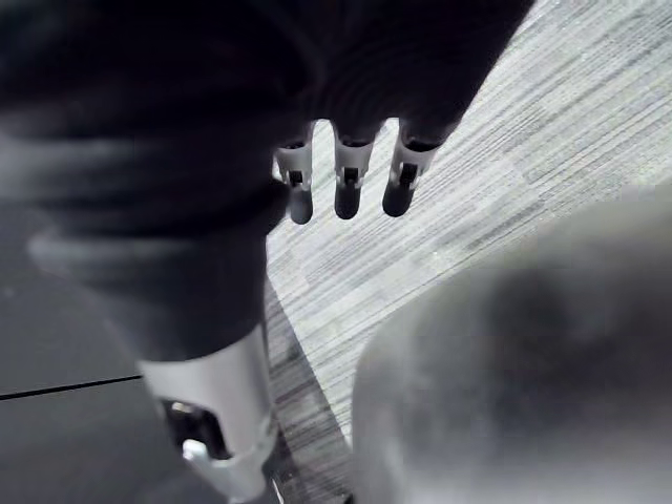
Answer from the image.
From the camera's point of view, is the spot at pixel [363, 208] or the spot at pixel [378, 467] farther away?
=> The spot at pixel [363, 208].
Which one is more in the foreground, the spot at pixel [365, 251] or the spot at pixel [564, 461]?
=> The spot at pixel [564, 461].
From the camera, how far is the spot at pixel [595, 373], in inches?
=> 5.2in.
